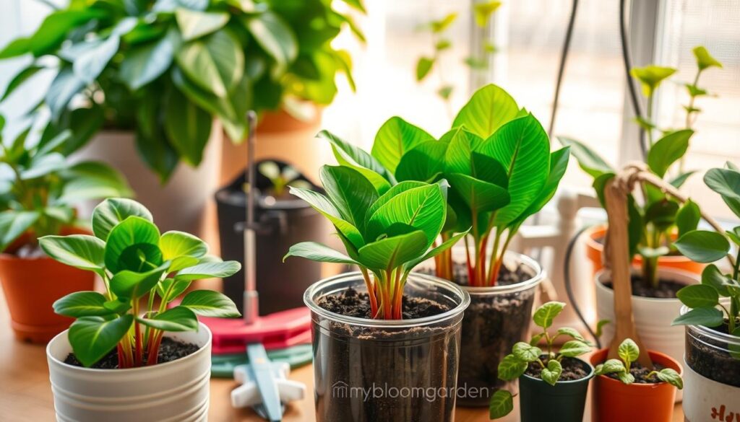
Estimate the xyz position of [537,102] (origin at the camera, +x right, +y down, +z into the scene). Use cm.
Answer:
(35, -23, 160)

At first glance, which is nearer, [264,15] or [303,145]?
[264,15]

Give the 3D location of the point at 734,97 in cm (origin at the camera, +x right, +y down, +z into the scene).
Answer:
(58, -18, 121)

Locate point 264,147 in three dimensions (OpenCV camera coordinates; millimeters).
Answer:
(-220, -132, 1574)

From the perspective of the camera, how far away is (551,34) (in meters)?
1.53

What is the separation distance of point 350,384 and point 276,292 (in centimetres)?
48

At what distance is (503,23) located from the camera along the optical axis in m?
1.63

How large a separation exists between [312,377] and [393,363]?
313 millimetres

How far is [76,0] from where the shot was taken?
1.40m

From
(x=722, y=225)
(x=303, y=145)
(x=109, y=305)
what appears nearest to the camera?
(x=109, y=305)

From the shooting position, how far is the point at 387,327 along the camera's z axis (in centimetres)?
73

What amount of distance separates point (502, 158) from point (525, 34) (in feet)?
2.79

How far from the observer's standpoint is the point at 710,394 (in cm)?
75

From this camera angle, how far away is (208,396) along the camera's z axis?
0.78m

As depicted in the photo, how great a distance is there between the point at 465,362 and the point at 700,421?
26cm

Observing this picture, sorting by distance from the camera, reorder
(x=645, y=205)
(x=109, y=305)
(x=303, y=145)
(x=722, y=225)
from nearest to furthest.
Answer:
1. (x=109, y=305)
2. (x=645, y=205)
3. (x=722, y=225)
4. (x=303, y=145)

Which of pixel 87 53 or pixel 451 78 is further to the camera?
pixel 451 78

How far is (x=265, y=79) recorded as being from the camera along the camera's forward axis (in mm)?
1381

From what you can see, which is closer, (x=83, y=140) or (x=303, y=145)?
(x=83, y=140)

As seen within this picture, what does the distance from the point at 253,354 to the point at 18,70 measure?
103 cm

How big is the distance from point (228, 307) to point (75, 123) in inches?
27.4

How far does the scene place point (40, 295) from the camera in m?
1.09

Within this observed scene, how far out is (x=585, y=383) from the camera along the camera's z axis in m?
0.78
